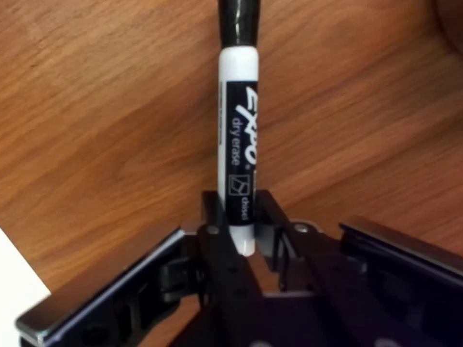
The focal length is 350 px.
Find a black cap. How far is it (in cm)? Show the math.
Position in the image: (239, 21)
Endpoints: (219, 24), (258, 24)
Apparent size = 258 − 219 = 39 px
Real size ≈ 1.6 cm
Depth = focal length × real size ÷ apparent size = 350 × 1.6 ÷ 39 = 14.4 cm
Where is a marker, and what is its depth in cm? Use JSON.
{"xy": [238, 128], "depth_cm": 14.6}
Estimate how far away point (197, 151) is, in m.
0.202
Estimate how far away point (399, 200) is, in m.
0.208
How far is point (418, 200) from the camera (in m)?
0.208
